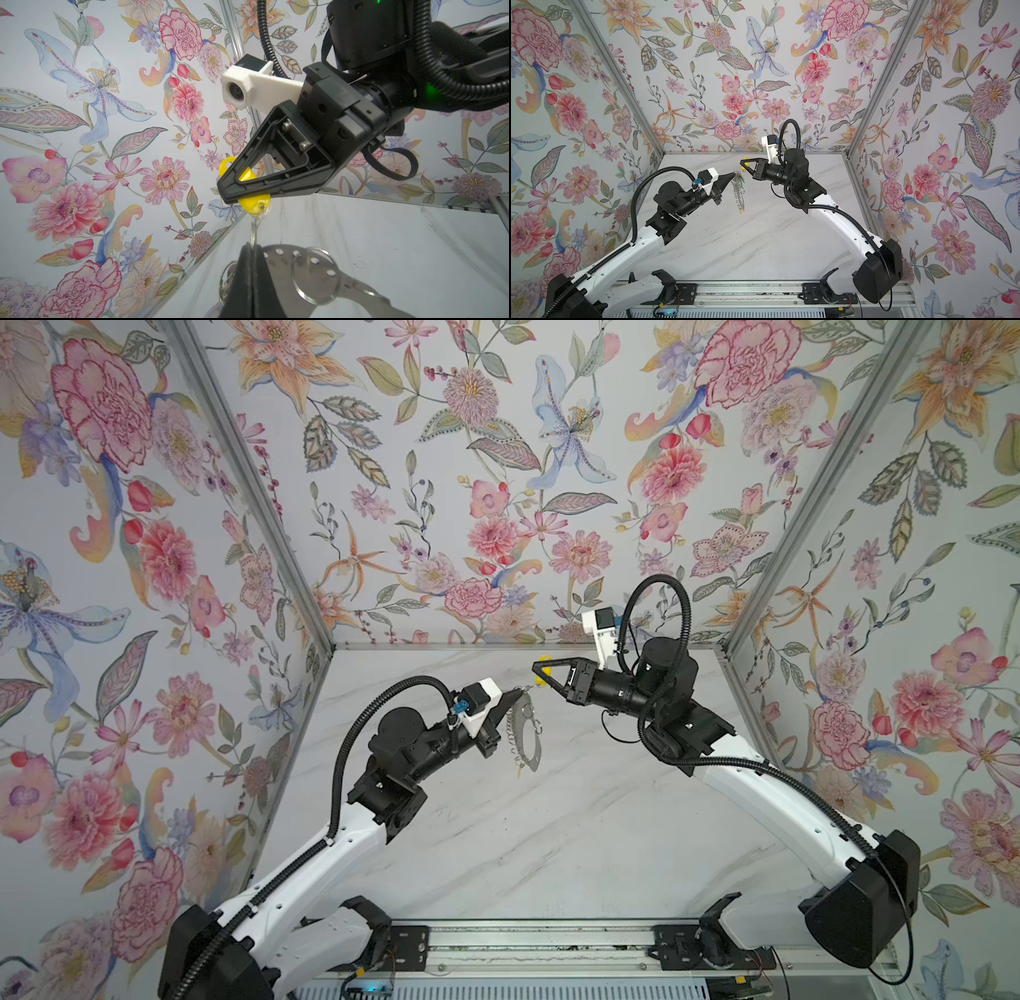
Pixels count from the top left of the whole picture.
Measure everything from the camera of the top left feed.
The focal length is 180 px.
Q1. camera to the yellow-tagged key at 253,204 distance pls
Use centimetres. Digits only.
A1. 12.6

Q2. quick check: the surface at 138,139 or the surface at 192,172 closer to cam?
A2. surface at 138,139

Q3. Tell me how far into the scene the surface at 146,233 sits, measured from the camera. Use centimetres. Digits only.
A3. 51.6

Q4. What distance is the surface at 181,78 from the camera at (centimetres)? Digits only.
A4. 61.2

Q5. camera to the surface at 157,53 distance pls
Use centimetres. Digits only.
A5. 55.2

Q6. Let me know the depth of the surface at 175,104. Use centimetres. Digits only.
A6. 59.5

